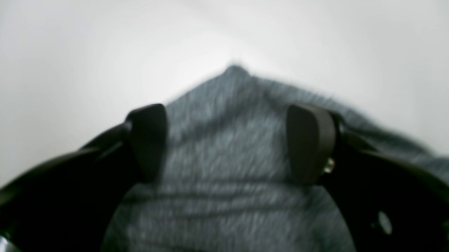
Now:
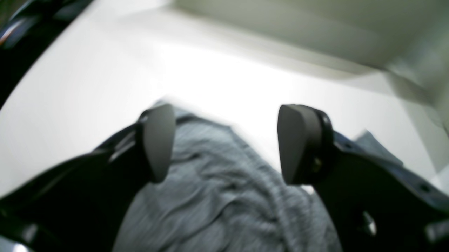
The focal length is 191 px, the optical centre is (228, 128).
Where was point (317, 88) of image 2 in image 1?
out of view
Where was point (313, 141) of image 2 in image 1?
on the gripper
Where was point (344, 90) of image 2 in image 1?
out of view
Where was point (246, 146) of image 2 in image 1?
hidden
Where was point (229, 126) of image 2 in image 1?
[294, 87]
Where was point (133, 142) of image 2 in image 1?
on the gripper
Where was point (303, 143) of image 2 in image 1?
on the gripper
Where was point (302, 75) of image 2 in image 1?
out of view
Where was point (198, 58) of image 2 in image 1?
out of view
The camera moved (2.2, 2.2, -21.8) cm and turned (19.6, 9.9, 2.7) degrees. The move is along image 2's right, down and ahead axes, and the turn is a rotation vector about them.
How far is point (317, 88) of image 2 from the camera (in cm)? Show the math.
Match in image 1: out of view, so can't triangulate
Estimated depth ≈ 49.6 cm
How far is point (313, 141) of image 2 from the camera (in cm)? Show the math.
Match in image 1: it moves with the camera, so can't triangulate
Estimated depth ≈ 7.5 cm
